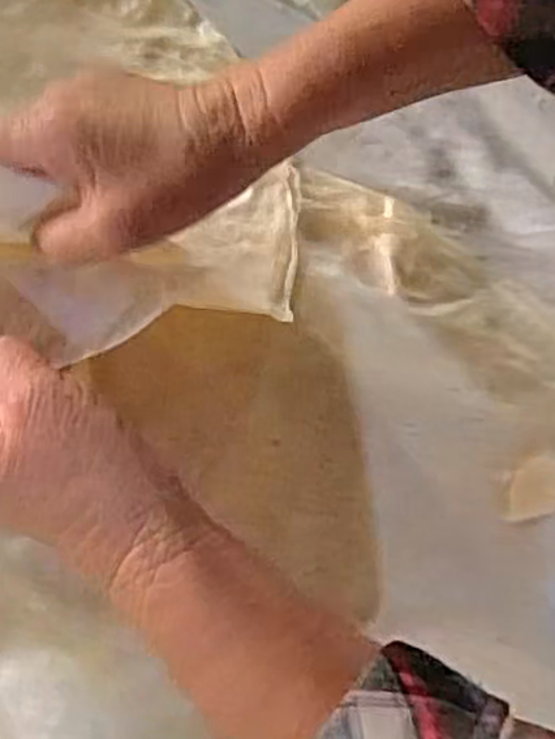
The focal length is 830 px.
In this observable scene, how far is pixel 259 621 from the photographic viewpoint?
0.295 m

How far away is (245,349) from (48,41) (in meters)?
0.220

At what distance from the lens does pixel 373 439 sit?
17.49 inches

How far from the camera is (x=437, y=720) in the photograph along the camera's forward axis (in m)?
0.294

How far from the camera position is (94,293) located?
13.65 inches

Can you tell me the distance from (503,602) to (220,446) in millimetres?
149

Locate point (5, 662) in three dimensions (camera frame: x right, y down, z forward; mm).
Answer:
(-113, 117, 359)

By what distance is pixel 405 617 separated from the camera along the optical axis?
0.429 m

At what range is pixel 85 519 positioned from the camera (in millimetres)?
287

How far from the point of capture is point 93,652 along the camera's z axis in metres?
0.382

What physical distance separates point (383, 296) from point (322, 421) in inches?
2.94

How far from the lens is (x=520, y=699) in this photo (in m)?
0.426

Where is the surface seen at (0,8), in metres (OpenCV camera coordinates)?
(-0.167, -0.217, 0.456)

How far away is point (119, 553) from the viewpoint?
0.290 meters

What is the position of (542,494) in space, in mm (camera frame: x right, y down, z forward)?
(124, 55, 441)
